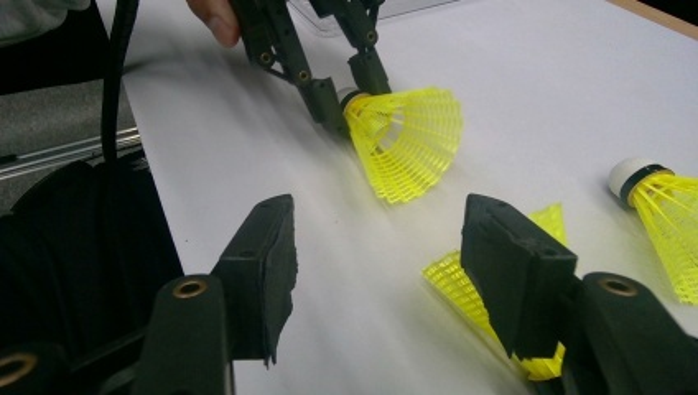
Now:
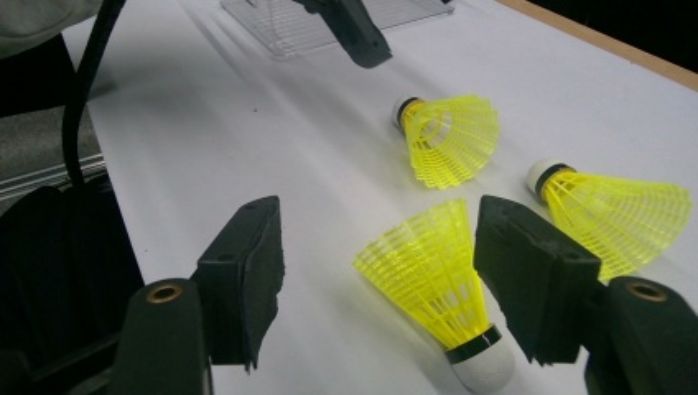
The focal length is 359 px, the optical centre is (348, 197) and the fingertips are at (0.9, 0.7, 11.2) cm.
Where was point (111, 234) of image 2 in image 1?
[147, 219]
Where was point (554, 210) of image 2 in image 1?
[648, 218]
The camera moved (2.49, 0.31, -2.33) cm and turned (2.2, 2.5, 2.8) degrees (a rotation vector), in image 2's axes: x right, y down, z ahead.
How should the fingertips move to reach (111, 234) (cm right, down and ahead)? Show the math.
In image 1: (147, 219)
Lens distortion: small, but the parallax is too slight for a reliable depth
Estimated depth ≈ 27.8 cm
Right of the camera ≈ -18.6 cm
Down from the camera ≈ 2.9 cm
Offset = (right, down, depth) - fingertips = (-18.6, 2.9, 27.8) - (0.9, 0.7, 11.2) = (-19.5, 2.2, 16.6) cm
Between the fingers? no
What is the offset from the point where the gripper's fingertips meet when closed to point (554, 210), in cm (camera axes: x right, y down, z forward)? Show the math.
In image 1: (648, 218)
Lens distortion: small
Corrected for the turn = (648, 218) rotated by (-2.2, -2.5, -2.8) degrees = (624, 217)
Disparity in x = 624 - 554 = 70 px
Pixels from centre = 624 - 348 = 276 px
Depth = (focal length · move right - pixels from centre · move ahead) / disparity = (359 · 2.49 - 276 · (-2.33)) / 70 = (893.91 - (-643.08)) / 70 = 1536.99 / 70 = 22.0 cm
Right of the camera ≈ 12.8 cm
Down from the camera ≈ 0.8 cm
Offset = (right, down, depth) - fingertips = (12.8, 0.8, 22.0) - (0.9, 0.7, 11.2) = (11.9, 0.1, 10.8) cm
Between the fingers? no
